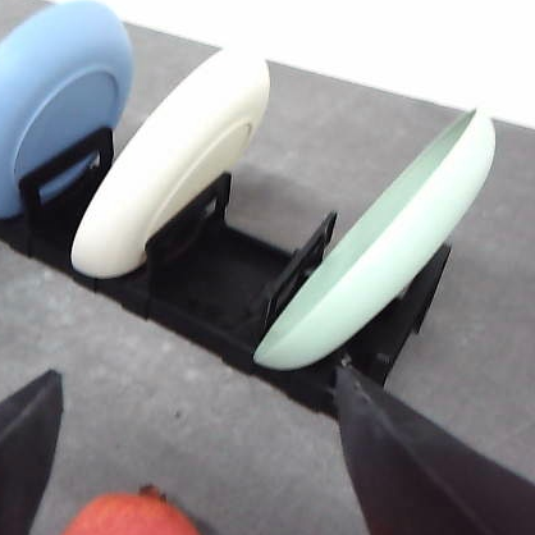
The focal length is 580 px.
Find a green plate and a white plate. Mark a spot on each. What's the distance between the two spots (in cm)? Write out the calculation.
Green plate: at (380, 245), depth ≈ 26.5 cm
White plate: at (177, 161), depth ≈ 33.7 cm
Gap across the image ≈ 10.8 cm
Depth gap = 33.7 - 26.5 = 7.2 cm
Total distance = √(gap across the image² + depth gap²) = √(10.8² + 7.2²) = 13.0 cm
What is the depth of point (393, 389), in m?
0.40
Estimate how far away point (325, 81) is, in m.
0.74
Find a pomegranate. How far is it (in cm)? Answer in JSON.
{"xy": [131, 531], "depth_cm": 25.5}
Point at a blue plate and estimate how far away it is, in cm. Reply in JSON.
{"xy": [36, 103], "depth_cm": 39.9}
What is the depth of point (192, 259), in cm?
48.3
